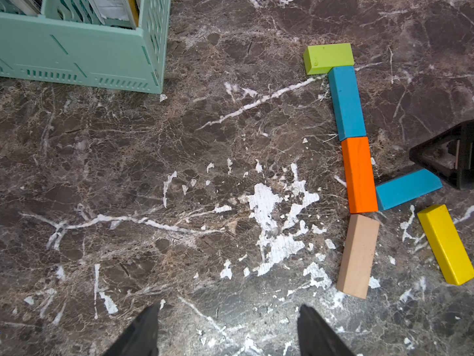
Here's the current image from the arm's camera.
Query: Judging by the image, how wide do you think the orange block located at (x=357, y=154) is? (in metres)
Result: 0.032
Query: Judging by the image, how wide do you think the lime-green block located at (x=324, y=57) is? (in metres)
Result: 0.033
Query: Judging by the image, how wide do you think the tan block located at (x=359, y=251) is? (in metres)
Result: 0.035
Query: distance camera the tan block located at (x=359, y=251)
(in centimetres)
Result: 26.5
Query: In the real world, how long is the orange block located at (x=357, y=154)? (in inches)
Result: 3.5
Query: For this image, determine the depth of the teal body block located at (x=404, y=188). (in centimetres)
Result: 27.9
